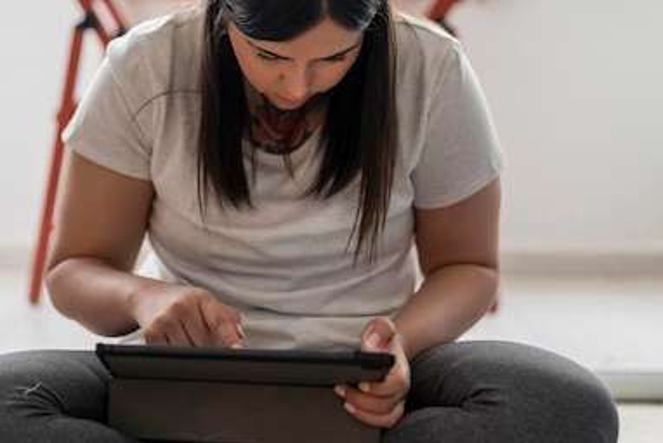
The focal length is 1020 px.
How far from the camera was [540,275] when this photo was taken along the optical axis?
2.42 metres

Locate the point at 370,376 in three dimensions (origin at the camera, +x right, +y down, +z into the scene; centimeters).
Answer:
(3, 12, 82)

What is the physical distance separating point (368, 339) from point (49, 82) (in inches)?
65.8

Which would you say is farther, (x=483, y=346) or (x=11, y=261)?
(x=11, y=261)

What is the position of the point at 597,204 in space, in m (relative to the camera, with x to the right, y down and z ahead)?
(0.62, -0.04, 2.43)

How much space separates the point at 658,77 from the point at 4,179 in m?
1.54

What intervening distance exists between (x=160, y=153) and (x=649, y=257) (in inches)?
66.6

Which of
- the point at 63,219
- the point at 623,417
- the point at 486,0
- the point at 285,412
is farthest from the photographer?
the point at 486,0

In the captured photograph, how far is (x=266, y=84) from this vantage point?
0.91m

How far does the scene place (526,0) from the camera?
92.2 inches

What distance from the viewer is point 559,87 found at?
2.38m

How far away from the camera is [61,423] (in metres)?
0.84

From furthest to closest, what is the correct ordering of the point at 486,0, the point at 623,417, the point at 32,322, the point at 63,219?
1. the point at 486,0
2. the point at 32,322
3. the point at 623,417
4. the point at 63,219

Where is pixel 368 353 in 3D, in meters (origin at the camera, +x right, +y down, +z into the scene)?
(0.03, 0.10, 0.79)

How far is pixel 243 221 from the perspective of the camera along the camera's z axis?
1.00 meters

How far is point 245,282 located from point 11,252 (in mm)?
1523

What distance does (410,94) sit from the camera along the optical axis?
39.3 inches

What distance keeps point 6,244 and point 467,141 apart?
1638 mm

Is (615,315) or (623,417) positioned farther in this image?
(615,315)

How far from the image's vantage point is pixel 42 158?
2.35 m

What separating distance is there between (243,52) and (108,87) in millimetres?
171

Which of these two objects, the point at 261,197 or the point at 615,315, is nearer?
the point at 261,197

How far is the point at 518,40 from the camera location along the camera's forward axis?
2358 mm
